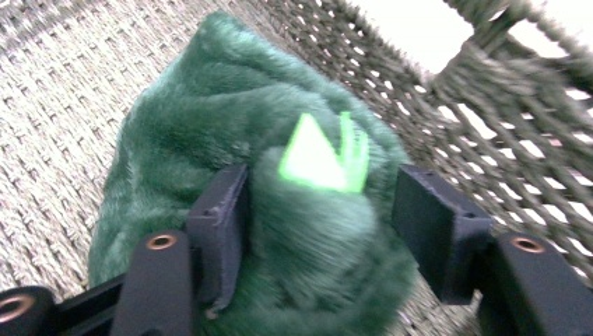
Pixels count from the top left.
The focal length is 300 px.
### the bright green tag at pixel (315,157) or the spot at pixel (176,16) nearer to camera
In the depth comparison of the bright green tag at pixel (315,157) and the spot at pixel (176,16), the closer one is the bright green tag at pixel (315,157).

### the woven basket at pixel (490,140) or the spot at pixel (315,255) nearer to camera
In the depth comparison of the woven basket at pixel (490,140) and the spot at pixel (315,255), the closer one is the spot at pixel (315,255).

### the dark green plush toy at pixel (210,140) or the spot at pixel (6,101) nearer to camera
In the depth comparison of the dark green plush toy at pixel (210,140) and the spot at pixel (6,101), the closer one is the dark green plush toy at pixel (210,140).

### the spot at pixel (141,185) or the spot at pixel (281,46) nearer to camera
In the depth comparison of the spot at pixel (141,185) and the spot at pixel (281,46), the closer one is the spot at pixel (141,185).

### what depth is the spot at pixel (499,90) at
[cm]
The camera sees the spot at pixel (499,90) at a depth of 9.5 cm.

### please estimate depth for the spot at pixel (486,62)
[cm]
Relative to the camera, the spot at pixel (486,62) sits at a depth of 9.2 cm.

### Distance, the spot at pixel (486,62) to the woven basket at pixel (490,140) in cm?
The straight-line distance between the spot at pixel (486,62) and the woven basket at pixel (490,140) is 3.6 cm.

